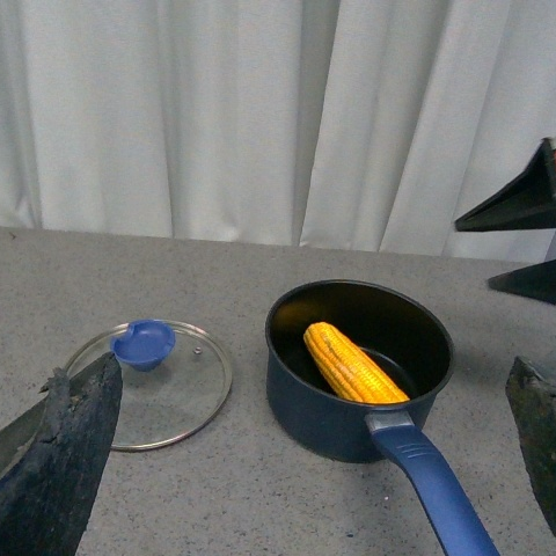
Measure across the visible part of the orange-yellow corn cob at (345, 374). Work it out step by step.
Real span ≈ 4.5 cm
Edge pixels: (333, 388), (366, 354)
Apparent span = √((366 − 333)² + (388 − 354)²) = 47 px
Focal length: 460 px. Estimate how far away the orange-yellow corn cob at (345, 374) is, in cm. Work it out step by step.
Depth = focal length × real span / apparent span = 460 × 4.5 / 47 = 44.0 cm
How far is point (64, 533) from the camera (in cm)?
7.8
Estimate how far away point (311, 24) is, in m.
0.557
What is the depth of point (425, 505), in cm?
27.6
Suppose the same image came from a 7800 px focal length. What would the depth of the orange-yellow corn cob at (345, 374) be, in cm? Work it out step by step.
Depth = focal length × real span / apparent span = 7800 × 4.5 / 47 = 746.8 cm
